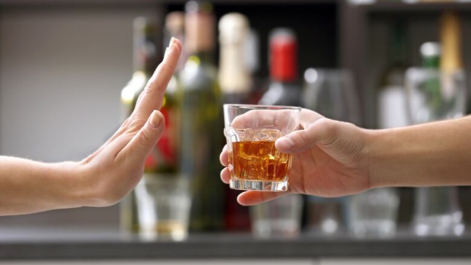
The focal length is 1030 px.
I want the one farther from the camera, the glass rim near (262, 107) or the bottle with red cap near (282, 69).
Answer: the bottle with red cap
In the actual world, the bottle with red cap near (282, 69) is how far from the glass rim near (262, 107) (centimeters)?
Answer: Estimated: 69.4 cm.
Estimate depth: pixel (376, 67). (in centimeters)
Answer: 210.0 cm or so.
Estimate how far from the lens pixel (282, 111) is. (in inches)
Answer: The depth is 39.1 in.
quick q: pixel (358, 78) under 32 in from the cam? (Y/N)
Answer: N
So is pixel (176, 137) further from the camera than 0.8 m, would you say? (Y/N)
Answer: Y
